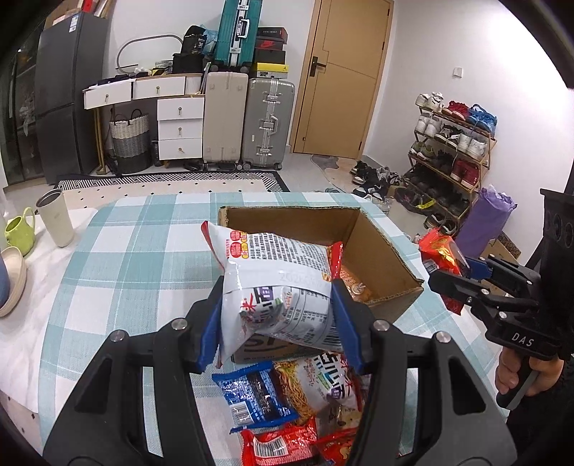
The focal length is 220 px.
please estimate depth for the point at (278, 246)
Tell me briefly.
Roughly 0.13 m.

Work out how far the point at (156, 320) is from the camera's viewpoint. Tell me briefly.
Somewhere near 0.28 m.

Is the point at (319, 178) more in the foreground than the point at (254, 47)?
Nope.

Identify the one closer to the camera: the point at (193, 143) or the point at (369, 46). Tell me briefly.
It looks like the point at (193, 143) is nearer.

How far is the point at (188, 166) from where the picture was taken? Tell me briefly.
Depth: 1.94 m.

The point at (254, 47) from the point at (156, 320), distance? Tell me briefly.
About 2.27 m.

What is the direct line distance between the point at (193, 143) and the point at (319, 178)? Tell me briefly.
The distance is about 1.37 m.

